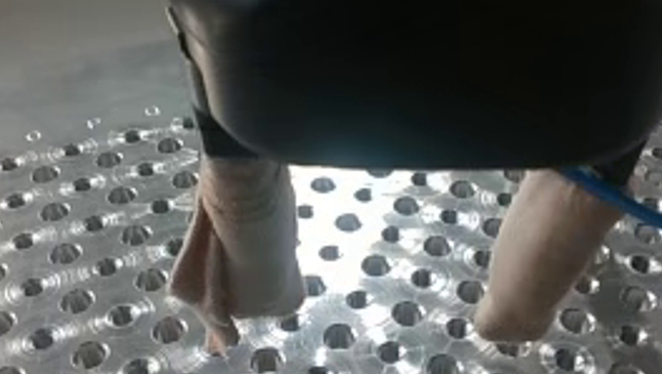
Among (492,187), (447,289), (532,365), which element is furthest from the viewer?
(492,187)

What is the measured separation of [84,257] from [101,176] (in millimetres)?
37

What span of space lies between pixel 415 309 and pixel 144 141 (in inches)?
4.59

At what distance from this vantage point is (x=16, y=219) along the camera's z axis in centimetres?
23.3

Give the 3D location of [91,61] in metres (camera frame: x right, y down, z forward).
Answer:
(-0.093, -0.048, 0.305)

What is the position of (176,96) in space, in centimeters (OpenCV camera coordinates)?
(-5.7, -3.3, 28.6)

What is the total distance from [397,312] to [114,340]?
0.244 feet

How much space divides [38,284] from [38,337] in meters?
0.020

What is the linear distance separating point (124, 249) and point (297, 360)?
66 mm

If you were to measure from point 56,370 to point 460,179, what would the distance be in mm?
133

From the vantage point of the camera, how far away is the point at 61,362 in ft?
0.627

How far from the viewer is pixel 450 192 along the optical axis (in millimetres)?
242

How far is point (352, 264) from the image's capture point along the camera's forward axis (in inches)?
8.55

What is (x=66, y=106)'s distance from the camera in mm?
281

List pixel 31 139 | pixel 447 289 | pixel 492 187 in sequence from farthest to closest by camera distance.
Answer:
pixel 31 139 → pixel 492 187 → pixel 447 289

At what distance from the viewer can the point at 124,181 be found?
9.74 inches

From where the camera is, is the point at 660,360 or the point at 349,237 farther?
the point at 349,237

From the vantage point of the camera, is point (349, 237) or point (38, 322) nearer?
point (38, 322)

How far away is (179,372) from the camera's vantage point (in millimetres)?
188

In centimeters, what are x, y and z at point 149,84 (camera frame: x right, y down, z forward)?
(-6.8, -3.8, 29.3)

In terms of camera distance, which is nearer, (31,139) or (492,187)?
(492,187)

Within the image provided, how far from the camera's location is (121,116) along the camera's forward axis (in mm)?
276

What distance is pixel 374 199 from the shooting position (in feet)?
0.787
